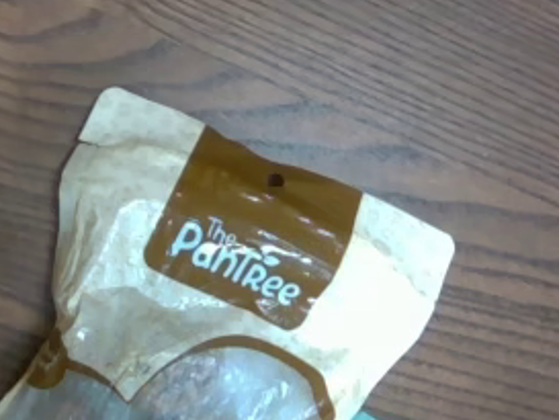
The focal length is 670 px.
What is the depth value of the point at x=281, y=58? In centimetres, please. 29.0 centimetres
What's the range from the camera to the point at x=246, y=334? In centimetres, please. 25.1 centimetres
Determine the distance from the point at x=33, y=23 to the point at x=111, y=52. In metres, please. 0.033 metres
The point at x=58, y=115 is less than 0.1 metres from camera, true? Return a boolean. false
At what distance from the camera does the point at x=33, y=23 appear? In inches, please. 10.4 inches
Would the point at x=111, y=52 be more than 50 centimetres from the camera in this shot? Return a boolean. false
